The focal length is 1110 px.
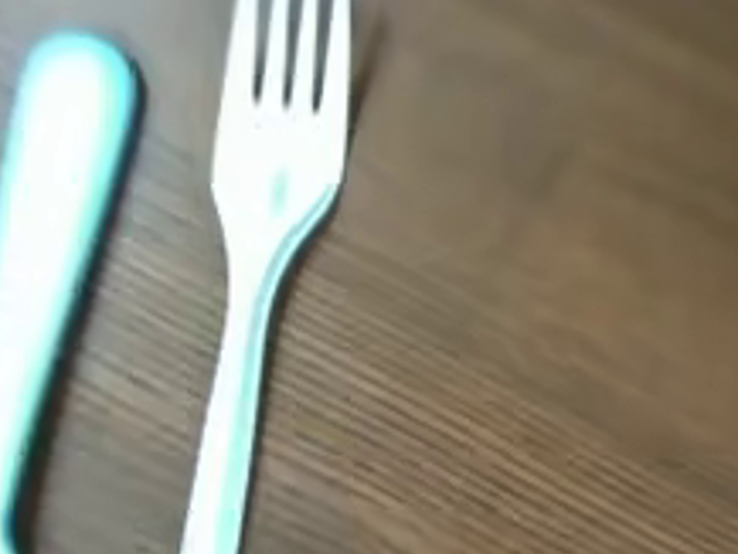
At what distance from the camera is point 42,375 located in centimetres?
24.6

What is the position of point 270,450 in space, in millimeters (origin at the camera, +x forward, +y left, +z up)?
(245, 20, -37)

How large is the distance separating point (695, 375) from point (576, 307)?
31 mm

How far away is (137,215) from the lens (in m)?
0.249

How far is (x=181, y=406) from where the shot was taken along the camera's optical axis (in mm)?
246

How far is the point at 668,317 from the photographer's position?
0.789 ft

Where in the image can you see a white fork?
(260,307)

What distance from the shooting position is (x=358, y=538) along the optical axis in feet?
0.796

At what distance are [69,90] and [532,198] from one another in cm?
9.9

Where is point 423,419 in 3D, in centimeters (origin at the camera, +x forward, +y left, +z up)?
(24.3, -1.2, -3.1)

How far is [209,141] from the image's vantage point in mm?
249

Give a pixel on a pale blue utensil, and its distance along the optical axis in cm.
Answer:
(8,375), 24.4 cm

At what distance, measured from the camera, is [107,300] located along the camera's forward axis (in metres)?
0.248

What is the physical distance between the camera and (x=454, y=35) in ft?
0.808

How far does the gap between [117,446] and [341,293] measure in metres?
0.057

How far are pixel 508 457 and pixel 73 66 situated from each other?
4.86 inches
